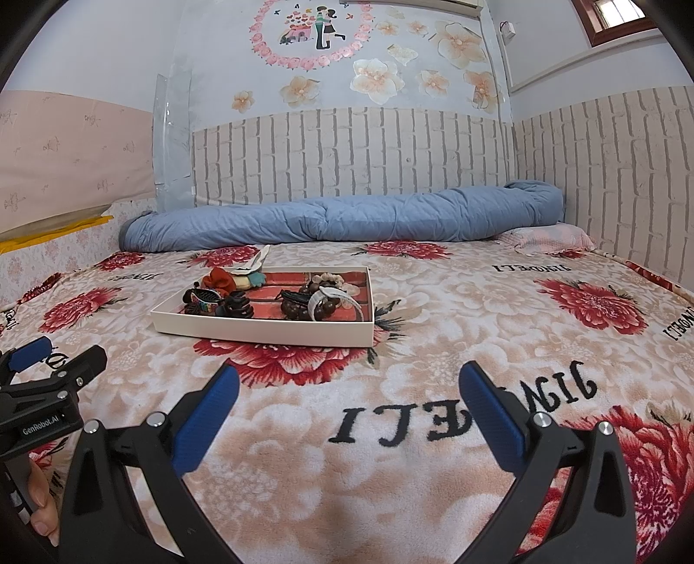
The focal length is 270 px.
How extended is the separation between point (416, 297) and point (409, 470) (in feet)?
1.076

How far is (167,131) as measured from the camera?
3.689 ft

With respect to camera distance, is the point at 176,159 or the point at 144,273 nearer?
the point at 144,273

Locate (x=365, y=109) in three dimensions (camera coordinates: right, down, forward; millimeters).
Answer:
(91, -896, 1154)

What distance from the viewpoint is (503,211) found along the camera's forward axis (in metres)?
0.845

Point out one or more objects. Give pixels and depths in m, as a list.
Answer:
- pink pillow (546, 239): 0.767 m

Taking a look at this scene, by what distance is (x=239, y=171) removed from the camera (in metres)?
1.260

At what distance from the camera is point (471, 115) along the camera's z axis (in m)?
1.136

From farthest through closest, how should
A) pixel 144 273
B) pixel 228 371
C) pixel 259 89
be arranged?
pixel 259 89
pixel 144 273
pixel 228 371

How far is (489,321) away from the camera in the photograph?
1.148 ft

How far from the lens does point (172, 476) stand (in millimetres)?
41

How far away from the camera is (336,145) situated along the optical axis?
122.2 centimetres

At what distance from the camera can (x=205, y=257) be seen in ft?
2.641

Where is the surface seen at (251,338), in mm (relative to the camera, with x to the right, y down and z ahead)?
(-123, 69, 323)

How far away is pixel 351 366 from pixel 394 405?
0.077 meters

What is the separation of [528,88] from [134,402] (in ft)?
5.889

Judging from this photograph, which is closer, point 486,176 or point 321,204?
point 321,204

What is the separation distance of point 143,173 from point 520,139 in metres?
2.094
